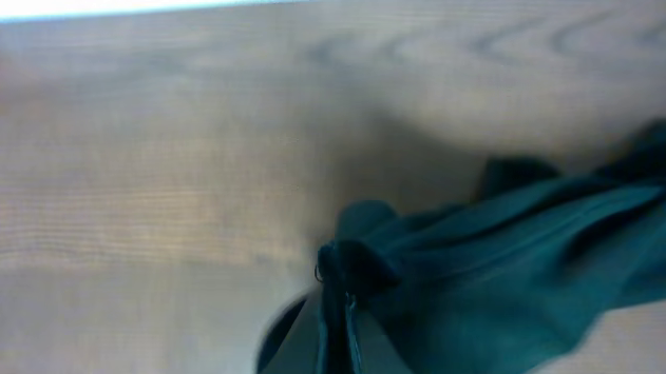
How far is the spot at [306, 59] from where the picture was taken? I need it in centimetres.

The depth is 43 centimetres.

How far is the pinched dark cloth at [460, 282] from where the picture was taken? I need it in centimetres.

The depth is 29 centimetres.

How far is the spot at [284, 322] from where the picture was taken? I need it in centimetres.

The depth is 33 centimetres.

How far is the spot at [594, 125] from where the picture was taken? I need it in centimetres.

The depth is 37 centimetres.

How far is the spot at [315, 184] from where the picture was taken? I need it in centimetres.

The depth is 38 centimetres.

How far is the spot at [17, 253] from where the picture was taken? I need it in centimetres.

The depth is 38 centimetres.

